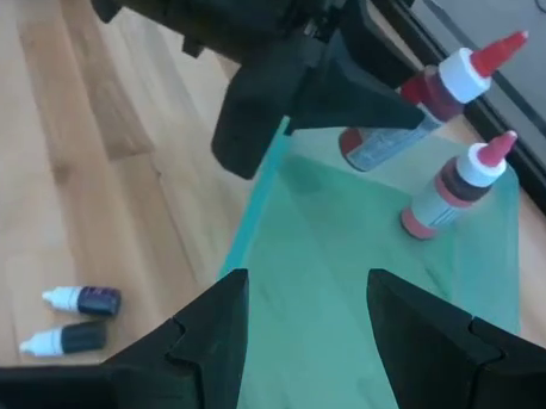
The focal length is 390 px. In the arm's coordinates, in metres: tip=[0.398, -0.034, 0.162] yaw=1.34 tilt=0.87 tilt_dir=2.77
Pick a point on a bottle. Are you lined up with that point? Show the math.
Bottle: pixel (450, 84)
Where the gripper would land, going straight down: (244, 365)
Offset right in the image ≈ 0.093 m
Offset up in the image ≈ 0.127 m
Image right, in the arm's axes = (cos(yaw), sin(yaw)) = (cos(1.34), sin(1.34)) = (0.229, 0.973)
Image up, in the arm's axes = (-sin(yaw), cos(yaw)) = (-0.973, 0.229)
Move = offset right × image right + offset up × image up = 0.093 × (0.229, 0.973) + 0.127 × (-0.973, 0.229) = (-0.102, 0.120) m
New position = tip + move = (0.398, -0.034) + (-0.102, 0.120) = (0.296, 0.086) m
Length of the move = √((-0.102)² + 0.120²) = 0.157 m
Lined up (within 0.02 m)? 0.157 ≥ 0.02, so no
